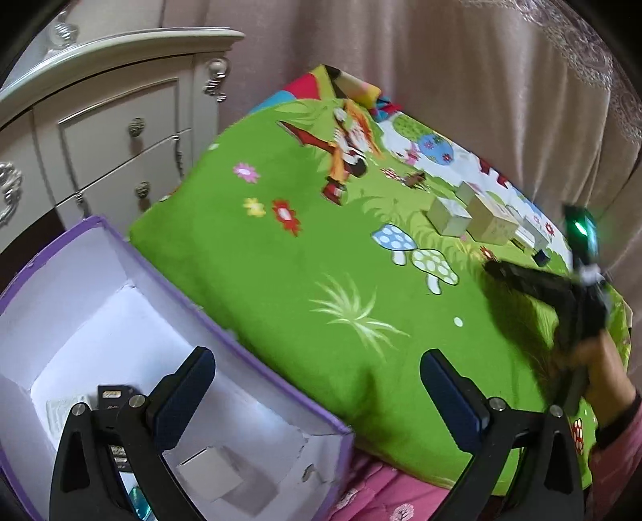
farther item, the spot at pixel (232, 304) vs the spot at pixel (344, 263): The spot at pixel (344, 263)
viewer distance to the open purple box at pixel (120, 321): 22 centimetres
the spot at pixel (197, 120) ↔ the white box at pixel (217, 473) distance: 52 centimetres
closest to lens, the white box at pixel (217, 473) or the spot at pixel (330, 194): The white box at pixel (217, 473)
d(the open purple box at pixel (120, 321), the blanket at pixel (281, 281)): 22 centimetres
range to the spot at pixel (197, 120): 34 centimetres
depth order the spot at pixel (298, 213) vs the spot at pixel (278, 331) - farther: The spot at pixel (298, 213)
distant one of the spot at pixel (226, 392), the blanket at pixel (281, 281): The spot at pixel (226, 392)
